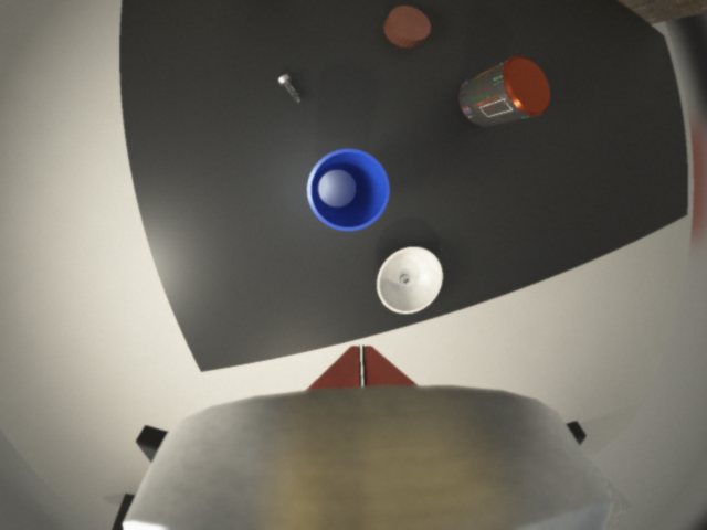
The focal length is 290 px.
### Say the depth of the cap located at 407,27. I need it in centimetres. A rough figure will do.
28 cm

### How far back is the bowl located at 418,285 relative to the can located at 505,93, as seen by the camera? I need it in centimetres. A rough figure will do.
15 cm

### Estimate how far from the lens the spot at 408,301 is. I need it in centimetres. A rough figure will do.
39 cm

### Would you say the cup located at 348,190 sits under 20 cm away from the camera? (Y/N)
N

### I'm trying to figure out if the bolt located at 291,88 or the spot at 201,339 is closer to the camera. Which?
the bolt located at 291,88

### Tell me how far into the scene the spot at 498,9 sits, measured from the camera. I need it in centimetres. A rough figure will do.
30 cm

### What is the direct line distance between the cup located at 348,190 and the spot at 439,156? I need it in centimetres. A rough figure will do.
13 cm

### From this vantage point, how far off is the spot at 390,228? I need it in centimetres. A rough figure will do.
37 cm

